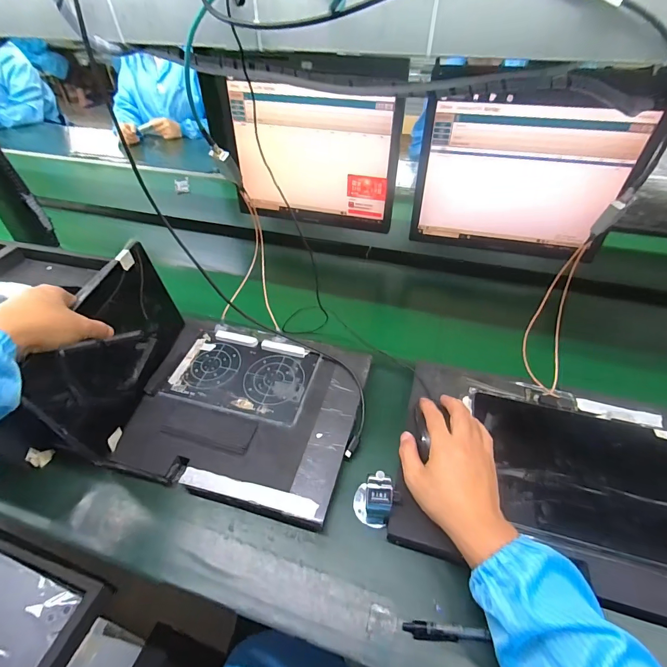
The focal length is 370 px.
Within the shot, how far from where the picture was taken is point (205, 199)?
1.19m

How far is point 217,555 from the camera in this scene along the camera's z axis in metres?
0.41

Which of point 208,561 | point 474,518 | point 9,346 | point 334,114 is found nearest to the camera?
point 9,346

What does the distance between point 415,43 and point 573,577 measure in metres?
0.51

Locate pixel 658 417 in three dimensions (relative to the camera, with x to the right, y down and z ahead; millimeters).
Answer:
(441, 113, 496)

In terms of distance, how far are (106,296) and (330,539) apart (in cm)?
55.6

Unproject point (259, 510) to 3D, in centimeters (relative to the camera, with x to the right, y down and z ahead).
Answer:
(-8.7, 20.8, 43.0)

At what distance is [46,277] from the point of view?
59.7 cm

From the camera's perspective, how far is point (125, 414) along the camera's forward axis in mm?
498

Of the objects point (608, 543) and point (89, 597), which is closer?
point (608, 543)

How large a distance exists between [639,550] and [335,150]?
0.77 meters

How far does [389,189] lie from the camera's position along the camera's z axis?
30.53 inches

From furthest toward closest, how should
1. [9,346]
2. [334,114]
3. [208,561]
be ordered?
1. [334,114]
2. [208,561]
3. [9,346]

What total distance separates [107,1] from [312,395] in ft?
1.66

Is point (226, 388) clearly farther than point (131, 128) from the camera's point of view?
No

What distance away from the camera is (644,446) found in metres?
0.47

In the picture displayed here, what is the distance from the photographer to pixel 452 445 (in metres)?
0.41

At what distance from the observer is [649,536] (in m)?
0.39

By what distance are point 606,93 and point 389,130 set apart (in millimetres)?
365

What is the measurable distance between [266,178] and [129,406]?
1.891 feet

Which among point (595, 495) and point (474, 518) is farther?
point (595, 495)

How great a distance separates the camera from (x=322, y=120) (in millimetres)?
719

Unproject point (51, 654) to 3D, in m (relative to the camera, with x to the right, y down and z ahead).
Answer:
(-0.313, 0.357, 0.406)
